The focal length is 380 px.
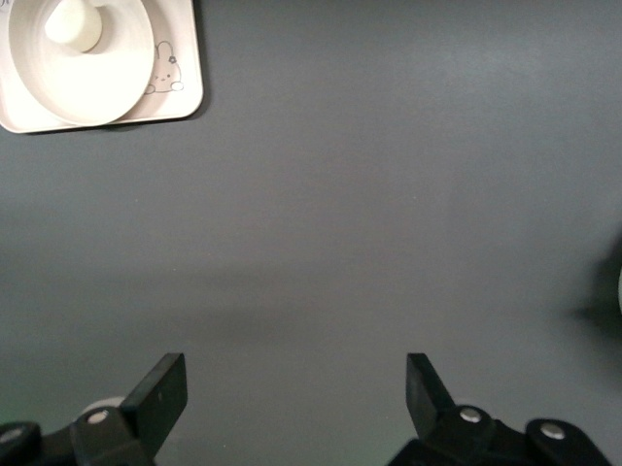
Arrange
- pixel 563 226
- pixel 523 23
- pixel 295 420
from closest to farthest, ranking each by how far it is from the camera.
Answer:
pixel 523 23 < pixel 563 226 < pixel 295 420

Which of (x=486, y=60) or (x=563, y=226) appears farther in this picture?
(x=563, y=226)

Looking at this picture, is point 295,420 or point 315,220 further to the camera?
point 295,420

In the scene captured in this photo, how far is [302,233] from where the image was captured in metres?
0.516

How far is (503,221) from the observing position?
0.483 m

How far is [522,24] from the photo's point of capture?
435 mm

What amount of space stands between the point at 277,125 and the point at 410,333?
33.8 cm

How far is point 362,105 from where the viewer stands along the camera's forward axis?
1.552 feet

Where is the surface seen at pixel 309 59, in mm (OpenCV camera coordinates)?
(-5, -219, 469)

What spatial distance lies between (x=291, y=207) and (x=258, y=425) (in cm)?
35.2

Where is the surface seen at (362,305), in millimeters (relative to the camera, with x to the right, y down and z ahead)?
(68, 100, 528)

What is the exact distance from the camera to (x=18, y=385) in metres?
0.622

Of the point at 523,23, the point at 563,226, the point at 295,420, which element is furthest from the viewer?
the point at 295,420

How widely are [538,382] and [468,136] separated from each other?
14.05 inches

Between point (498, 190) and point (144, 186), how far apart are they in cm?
47.6

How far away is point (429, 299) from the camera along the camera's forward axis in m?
0.516

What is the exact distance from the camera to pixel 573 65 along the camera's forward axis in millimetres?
438

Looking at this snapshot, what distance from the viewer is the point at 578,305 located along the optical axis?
0.495 m

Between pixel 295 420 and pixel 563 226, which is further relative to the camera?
pixel 295 420

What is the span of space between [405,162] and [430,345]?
10.13 inches

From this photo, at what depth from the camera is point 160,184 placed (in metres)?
0.524

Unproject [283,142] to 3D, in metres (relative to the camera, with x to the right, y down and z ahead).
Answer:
(-0.040, -0.121, 0.493)

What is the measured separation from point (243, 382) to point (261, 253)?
20.8 centimetres
